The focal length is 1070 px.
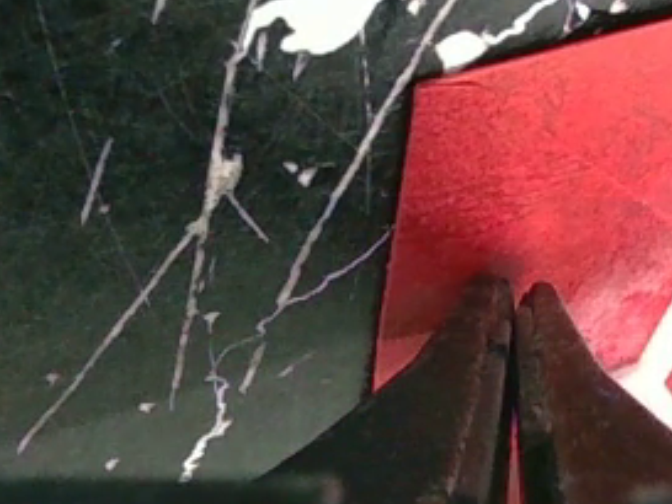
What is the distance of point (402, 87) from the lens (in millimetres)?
108

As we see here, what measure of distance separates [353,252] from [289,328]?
14 millimetres

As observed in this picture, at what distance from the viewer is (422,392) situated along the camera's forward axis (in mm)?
100

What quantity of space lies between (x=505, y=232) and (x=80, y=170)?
0.194ft

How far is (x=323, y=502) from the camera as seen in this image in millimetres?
36

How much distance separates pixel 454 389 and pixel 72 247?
38 mm

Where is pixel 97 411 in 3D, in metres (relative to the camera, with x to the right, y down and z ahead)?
(-0.026, 0.018, 0.129)

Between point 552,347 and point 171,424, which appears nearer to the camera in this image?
point 552,347

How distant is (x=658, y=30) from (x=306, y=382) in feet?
0.216

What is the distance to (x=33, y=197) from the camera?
0.098 meters

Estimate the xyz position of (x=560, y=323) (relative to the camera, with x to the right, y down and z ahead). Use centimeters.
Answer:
(2.6, 0.8, 12.0)

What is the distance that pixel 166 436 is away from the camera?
0.140m

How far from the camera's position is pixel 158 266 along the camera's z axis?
11.3 centimetres

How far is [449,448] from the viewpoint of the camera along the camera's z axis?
0.283ft

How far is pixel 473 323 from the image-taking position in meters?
0.121

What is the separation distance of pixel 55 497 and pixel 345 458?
0.167ft

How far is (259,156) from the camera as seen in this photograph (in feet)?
0.350

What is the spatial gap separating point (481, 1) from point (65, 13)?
0.131 feet

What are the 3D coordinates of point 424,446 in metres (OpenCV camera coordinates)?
(0.007, 0.016, 0.087)
